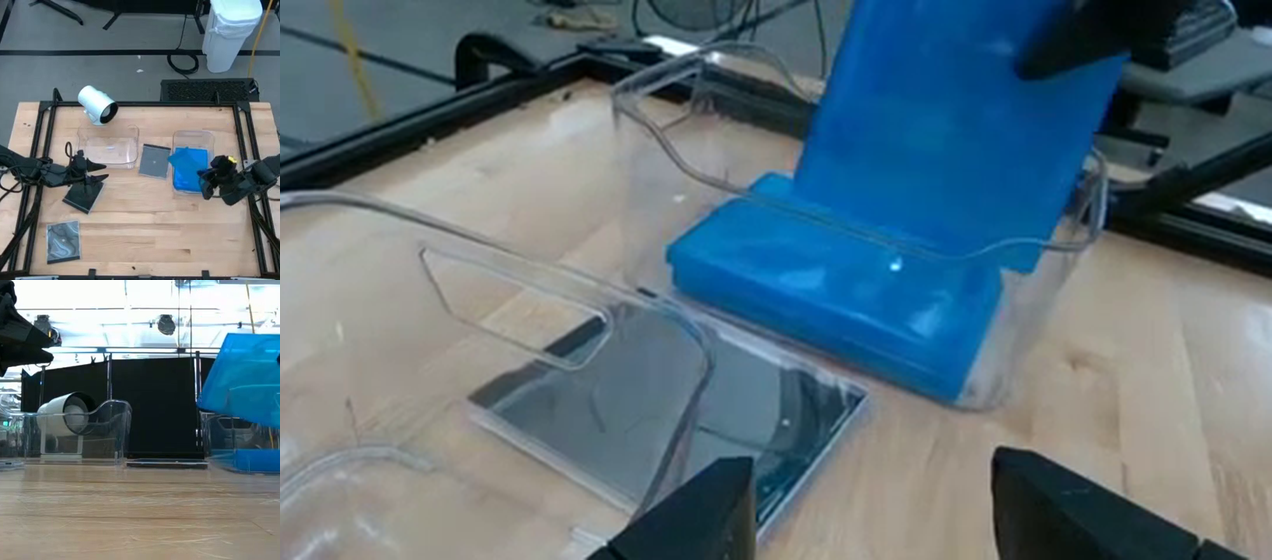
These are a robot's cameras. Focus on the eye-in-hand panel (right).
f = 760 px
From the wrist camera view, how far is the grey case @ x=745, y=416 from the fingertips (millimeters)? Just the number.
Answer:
263
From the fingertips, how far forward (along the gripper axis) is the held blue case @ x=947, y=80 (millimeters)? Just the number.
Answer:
336
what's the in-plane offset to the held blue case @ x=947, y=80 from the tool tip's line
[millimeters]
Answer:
68 to the right, 46 up
